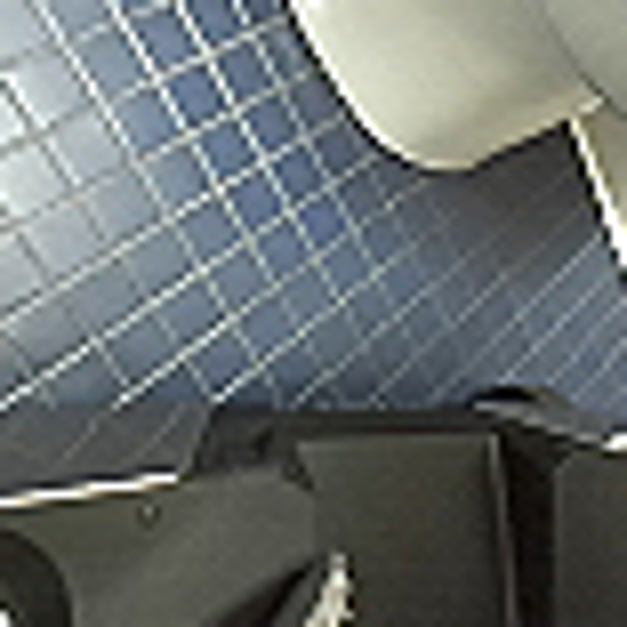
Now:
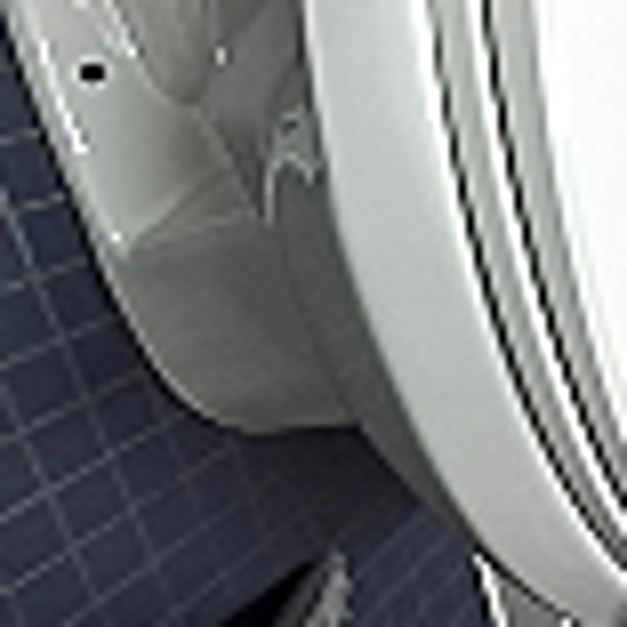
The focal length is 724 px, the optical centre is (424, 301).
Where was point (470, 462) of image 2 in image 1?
out of view
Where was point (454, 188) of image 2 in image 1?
out of view
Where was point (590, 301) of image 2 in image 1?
out of view
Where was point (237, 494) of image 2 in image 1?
[430, 224]
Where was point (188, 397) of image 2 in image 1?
[383, 135]
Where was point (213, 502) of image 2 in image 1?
[412, 229]
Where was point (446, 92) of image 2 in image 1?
out of view
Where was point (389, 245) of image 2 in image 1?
out of view
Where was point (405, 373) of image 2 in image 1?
out of view
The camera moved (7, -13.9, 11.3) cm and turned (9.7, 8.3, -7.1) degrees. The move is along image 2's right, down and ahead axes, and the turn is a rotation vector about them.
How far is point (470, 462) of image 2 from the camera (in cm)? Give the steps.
Same point in image 1: out of view, so can't triangulate
Estimated depth ≈ 30.9 cm
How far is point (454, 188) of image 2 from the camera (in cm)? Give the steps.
Same point in image 1: out of view, so can't triangulate
Estimated depth ≈ 25.2 cm
